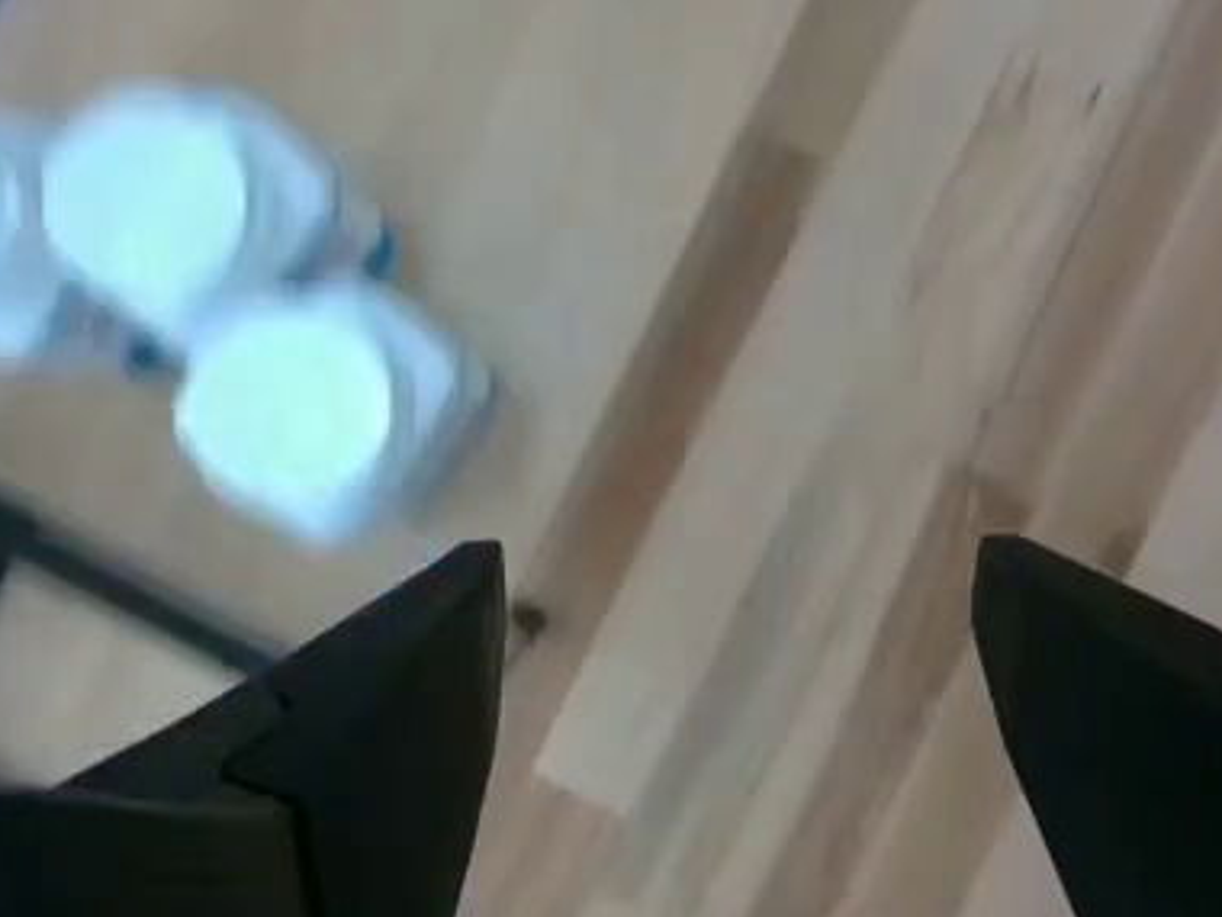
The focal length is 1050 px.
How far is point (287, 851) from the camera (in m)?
0.06
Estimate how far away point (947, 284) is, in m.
0.42
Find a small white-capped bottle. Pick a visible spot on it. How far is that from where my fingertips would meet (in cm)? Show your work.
Where the fingertips would meet: at (740, 589), depth ≈ 11.0 cm
Small white-capped bottle: at (336, 394), depth ≈ 19.0 cm
Forward = object depth - fingertip depth = 19.0 - 11.0 = 8.0 cm
Right of the fingertips ≈ -6.6 cm
Down from the fingertips ≈ -2.1 cm
Total distance = sqrt(forward^2 + right^2 + down^2) = sqrt(8.0^2 + (-6.6)^2 + (-2.1)^2) = 10.6 cm
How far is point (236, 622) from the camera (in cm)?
27.1
